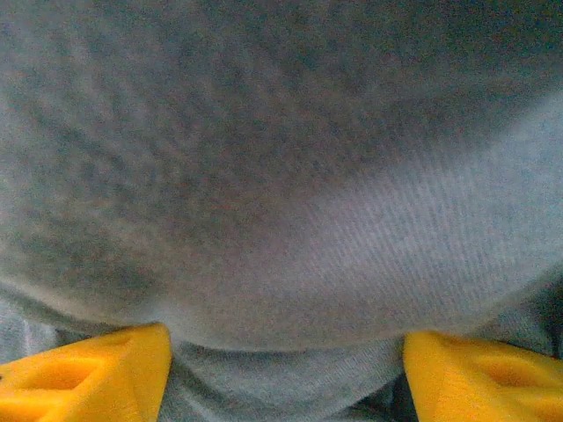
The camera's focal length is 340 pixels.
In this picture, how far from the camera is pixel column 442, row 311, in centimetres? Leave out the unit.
6.8
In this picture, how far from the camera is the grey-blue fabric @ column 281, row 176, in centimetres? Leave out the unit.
5.7
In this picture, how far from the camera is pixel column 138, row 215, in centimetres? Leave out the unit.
6.0
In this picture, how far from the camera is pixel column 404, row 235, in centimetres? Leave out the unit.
6.2
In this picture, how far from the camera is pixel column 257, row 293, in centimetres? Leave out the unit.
6.9
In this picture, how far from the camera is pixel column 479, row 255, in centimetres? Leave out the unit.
6.3
